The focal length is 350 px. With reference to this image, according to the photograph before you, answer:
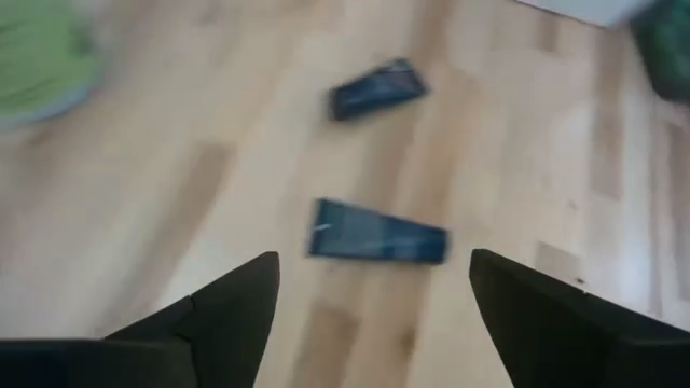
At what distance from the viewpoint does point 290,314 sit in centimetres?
24.9

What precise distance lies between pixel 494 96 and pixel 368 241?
0.21m

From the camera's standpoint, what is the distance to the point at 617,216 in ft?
1.11

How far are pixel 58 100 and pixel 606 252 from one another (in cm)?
46.3

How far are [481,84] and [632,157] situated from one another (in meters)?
0.18

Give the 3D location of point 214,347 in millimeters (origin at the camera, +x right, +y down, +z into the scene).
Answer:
(-25, 28, 64)

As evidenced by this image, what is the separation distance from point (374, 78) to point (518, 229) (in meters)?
0.19

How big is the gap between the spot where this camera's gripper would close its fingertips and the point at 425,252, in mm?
167

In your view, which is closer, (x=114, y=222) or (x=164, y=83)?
(x=114, y=222)

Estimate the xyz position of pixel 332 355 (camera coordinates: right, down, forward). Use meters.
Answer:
(-0.011, 0.112, 0.247)

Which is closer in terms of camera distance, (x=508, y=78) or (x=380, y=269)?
(x=380, y=269)

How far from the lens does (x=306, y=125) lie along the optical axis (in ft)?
0.98

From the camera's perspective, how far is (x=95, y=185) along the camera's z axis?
24.6 centimetres

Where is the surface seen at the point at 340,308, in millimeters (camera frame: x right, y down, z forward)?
(-5, 83, 259)

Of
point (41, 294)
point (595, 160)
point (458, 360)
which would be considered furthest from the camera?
point (595, 160)

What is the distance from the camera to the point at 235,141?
28.1cm

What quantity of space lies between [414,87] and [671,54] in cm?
35.3

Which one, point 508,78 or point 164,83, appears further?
point 508,78

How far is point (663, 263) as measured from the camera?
0.33 m

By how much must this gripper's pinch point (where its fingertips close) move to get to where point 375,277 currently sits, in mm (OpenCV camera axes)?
(12, 43, 163)

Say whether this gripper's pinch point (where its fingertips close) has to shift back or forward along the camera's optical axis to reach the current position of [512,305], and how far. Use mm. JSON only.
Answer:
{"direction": "back", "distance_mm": 25}

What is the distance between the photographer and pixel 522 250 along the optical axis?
1.021 feet

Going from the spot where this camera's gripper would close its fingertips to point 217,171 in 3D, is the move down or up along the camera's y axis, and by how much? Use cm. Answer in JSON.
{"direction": "up", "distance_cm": 3.9}

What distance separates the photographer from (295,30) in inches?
12.99

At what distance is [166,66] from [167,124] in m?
0.06

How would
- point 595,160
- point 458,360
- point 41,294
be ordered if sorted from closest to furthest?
point 41,294 < point 458,360 < point 595,160

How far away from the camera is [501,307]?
89 mm
